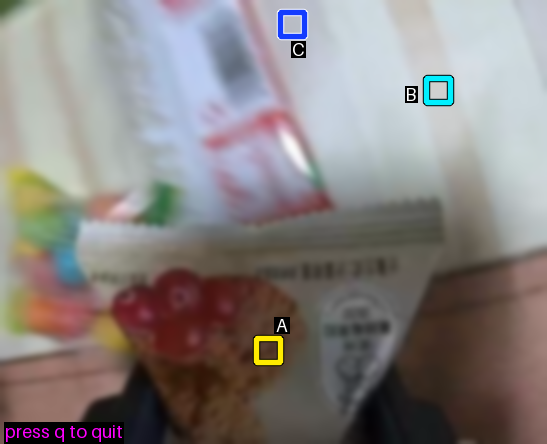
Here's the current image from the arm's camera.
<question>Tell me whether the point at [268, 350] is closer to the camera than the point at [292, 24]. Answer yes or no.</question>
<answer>Yes.</answer>
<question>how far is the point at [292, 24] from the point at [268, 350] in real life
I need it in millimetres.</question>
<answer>121 millimeters.</answer>
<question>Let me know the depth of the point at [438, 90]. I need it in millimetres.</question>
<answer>157 millimeters.</answer>
